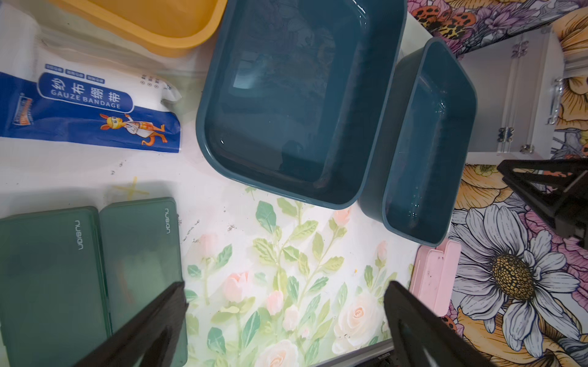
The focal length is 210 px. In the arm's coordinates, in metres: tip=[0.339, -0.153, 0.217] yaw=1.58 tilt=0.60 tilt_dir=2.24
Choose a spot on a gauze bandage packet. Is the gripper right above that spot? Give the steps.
Gauze bandage packet: at (80, 105)
Where the gripper would land: (214, 201)
Gap right in the image ~ -0.115 m
Gap up in the image ~ 0.100 m
Image right, in the arm's axes = (cos(yaw), sin(yaw)) = (cos(1.58), sin(1.58)) = (-0.009, 1.000)
Image up, in the arm's axes = (-sin(yaw), cos(yaw)) = (-1.000, -0.009)
Move = gap right * image right + gap up * image up = -0.115 * (-0.009, 1.000) + 0.100 * (-1.000, -0.009) = (-0.099, -0.116) m
Target = tip + move = (0.339, -0.153) + (-0.099, -0.116) = (0.240, -0.269) m
Distance to move = sqrt((-0.099)**2 + (-0.116)**2) = 0.153 m
Lined up (within 0.02 m)? 0.153 >= 0.02, so no
